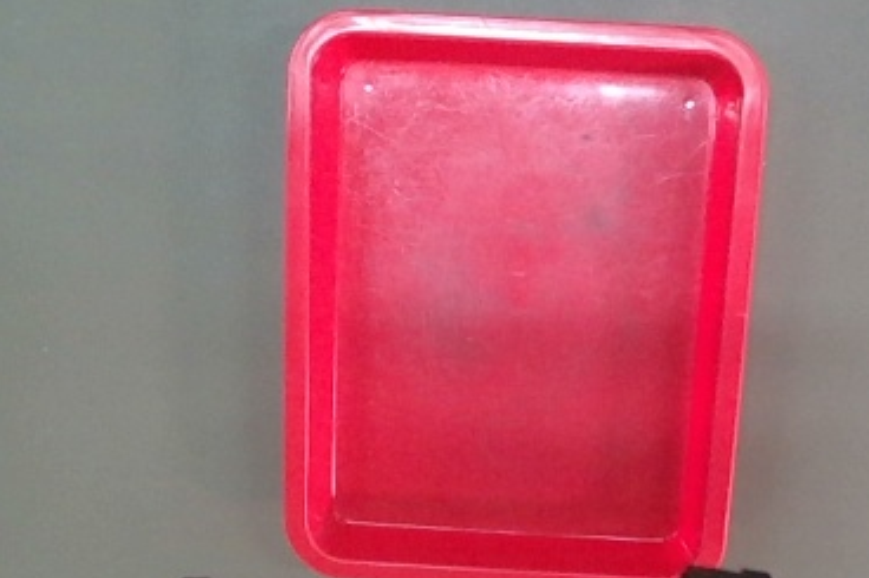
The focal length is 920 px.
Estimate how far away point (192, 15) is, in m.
0.528
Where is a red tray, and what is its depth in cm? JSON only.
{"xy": [523, 215], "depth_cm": 54.2}
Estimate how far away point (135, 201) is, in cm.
54.7
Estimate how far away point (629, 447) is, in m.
0.563
